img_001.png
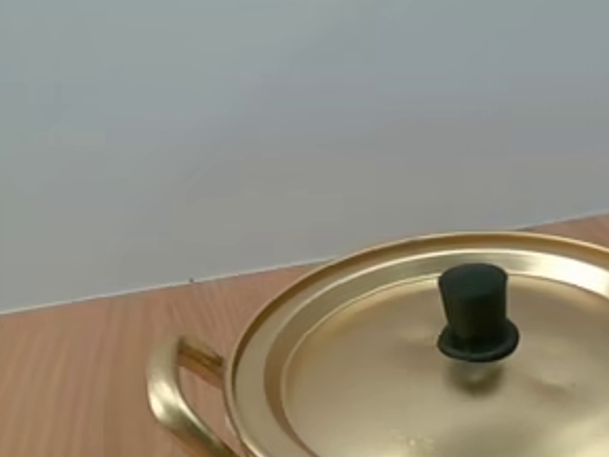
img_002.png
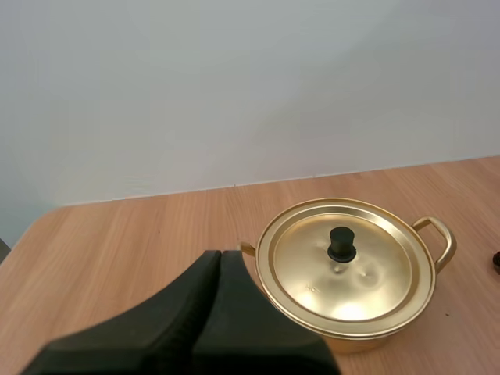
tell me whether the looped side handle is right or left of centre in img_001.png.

left

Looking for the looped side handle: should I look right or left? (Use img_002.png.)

right

